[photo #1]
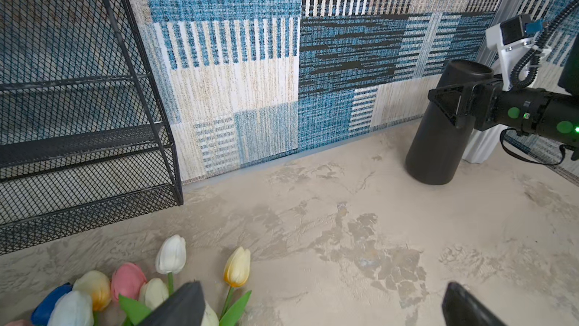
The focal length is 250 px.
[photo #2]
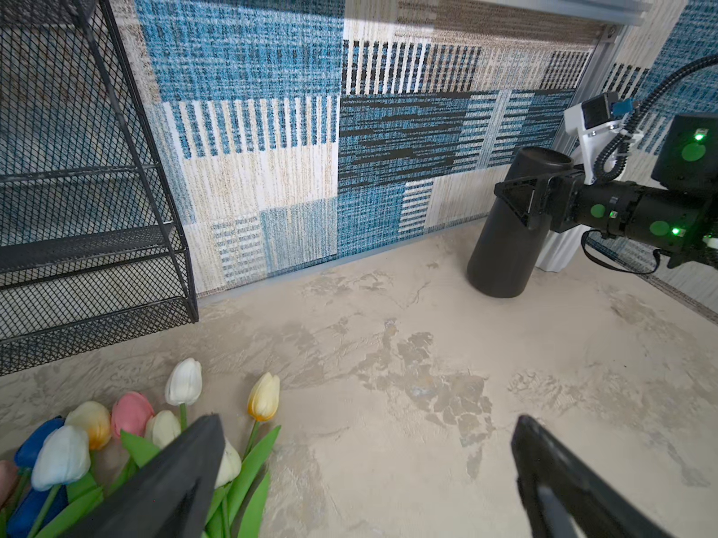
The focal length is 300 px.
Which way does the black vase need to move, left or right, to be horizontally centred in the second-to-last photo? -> left
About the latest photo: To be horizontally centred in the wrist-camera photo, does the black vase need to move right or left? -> left
